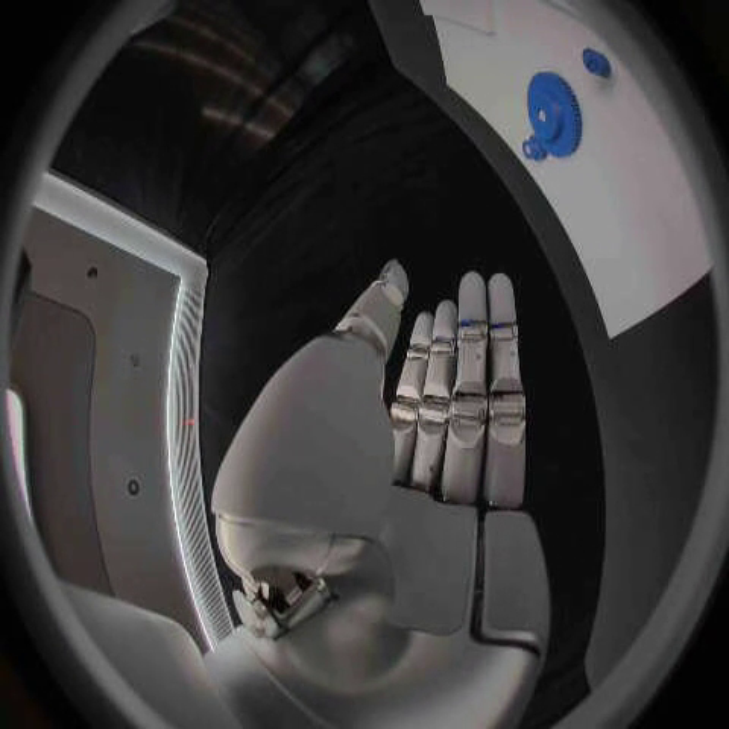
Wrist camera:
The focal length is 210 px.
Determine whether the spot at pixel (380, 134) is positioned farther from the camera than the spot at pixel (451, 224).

yes

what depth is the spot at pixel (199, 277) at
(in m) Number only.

1.241

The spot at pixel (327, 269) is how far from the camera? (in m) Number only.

0.726

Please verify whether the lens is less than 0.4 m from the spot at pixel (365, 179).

no

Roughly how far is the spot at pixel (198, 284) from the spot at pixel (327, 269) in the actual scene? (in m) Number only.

1.275

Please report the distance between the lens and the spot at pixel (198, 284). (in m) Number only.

1.228

